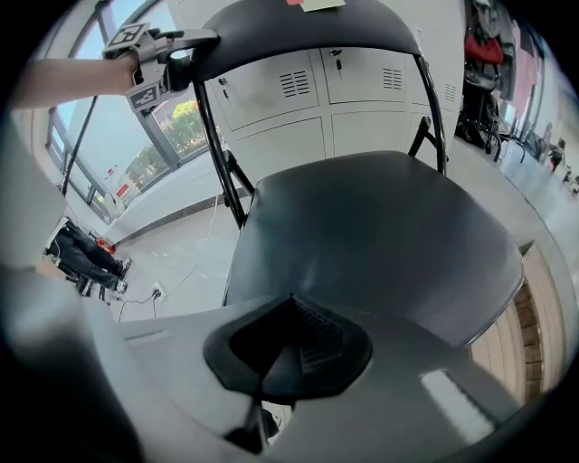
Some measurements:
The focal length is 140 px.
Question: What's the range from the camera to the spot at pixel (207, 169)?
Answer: Roughly 81.5 cm.

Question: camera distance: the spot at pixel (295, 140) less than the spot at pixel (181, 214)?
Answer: yes

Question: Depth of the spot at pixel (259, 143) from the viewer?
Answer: About 39.8 cm from the camera.

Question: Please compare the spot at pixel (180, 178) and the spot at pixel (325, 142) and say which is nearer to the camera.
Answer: Closer: the spot at pixel (325, 142)

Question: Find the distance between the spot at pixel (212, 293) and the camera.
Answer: Depth: 67.5 cm.

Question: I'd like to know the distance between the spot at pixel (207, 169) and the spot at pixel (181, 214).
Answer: Estimated: 56.1 cm.

